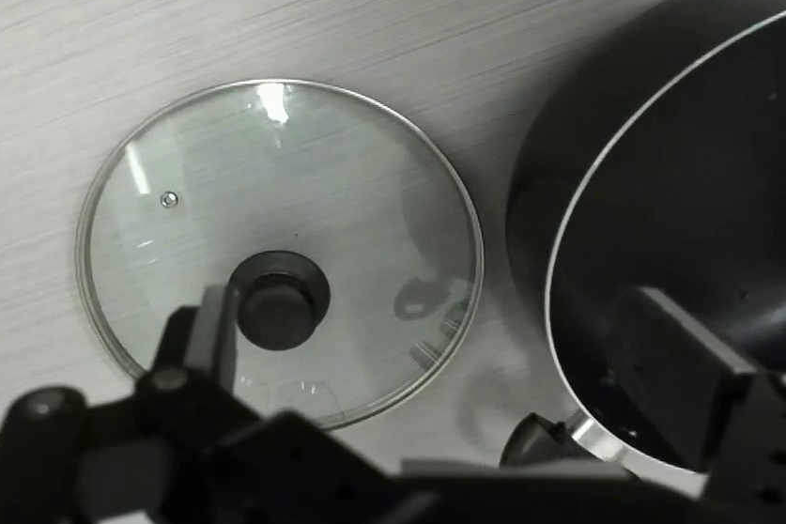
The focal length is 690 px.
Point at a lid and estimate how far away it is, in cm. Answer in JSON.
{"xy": [290, 182], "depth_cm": 40.2}
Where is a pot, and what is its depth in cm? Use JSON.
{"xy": [741, 164], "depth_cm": 38.9}
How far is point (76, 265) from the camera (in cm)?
42.5
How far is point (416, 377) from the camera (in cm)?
46.0
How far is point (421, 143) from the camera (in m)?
0.389
